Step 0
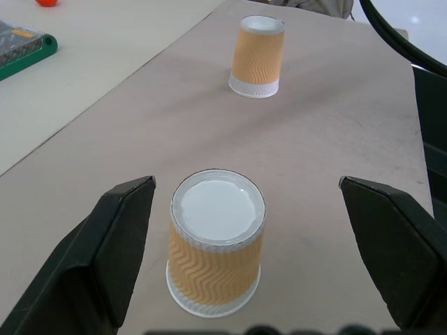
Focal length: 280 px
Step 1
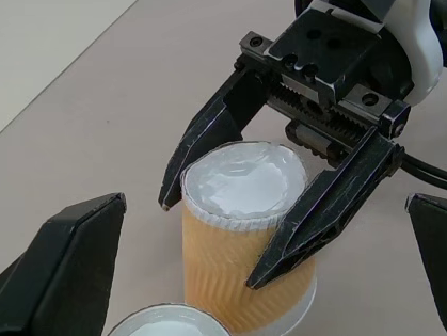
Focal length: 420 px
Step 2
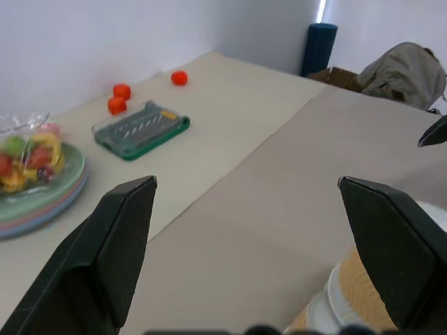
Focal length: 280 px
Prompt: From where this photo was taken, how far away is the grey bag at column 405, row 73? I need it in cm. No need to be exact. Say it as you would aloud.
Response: one hundred six centimetres

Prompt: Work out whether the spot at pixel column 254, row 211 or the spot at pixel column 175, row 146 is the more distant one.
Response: the spot at pixel column 175, row 146

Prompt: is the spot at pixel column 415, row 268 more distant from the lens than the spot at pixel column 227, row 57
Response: no

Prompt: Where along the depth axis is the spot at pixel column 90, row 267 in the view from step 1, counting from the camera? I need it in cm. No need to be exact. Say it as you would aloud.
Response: eight centimetres

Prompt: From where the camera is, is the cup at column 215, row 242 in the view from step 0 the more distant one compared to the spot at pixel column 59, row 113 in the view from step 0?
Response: no

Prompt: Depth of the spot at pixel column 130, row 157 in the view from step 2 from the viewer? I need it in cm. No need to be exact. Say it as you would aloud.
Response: forty-eight centimetres

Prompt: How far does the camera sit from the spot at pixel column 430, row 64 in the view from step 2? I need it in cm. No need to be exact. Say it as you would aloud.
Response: one hundred four centimetres

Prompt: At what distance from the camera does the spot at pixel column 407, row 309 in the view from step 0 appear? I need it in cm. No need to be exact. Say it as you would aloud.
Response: seven centimetres

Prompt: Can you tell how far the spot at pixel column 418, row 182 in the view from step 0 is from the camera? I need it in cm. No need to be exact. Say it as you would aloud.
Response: twenty-nine centimetres

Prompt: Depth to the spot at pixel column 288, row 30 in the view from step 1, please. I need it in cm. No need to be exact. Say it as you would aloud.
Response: eighteen centimetres

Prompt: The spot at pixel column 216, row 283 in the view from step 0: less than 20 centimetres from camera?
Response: yes

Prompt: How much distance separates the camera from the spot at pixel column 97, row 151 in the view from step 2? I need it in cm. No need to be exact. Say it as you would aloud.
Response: fifty-one centimetres

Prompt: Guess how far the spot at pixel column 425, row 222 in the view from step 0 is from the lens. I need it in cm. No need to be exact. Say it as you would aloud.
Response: seven centimetres

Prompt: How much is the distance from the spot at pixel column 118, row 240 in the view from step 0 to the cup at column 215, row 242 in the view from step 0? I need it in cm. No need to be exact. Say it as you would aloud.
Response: seven centimetres

